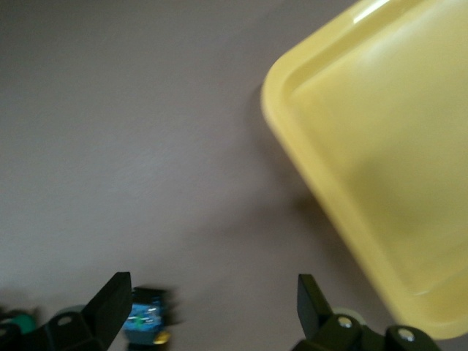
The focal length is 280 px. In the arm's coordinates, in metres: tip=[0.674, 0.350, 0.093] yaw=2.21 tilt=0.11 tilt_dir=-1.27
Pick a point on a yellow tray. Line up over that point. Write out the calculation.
Yellow tray: at (364, 102)
Where the gripper would land: (233, 232)
Gap right in the image ≈ 0.113 m
Gap up in the image ≈ 0.114 m
Image right, in the arm's axes = (cos(yaw), sin(yaw)) = (cos(2.21), sin(2.21)) = (-0.597, 0.803)
Image up, in the arm's axes = (-sin(yaw), cos(yaw)) = (-0.803, -0.597)
Move = gap right × image right + gap up × image up = 0.113 × (-0.597, 0.803) + 0.114 × (-0.803, -0.597) = (-0.159, 0.023) m
Target = tip + move = (0.674, 0.350) + (-0.159, 0.023) = (0.515, 0.373) m
Length of the move = √((-0.159)² + 0.023²) = 0.161 m
Lined up before moving (within 0.02 m)? 0.161 ≥ 0.02, so no
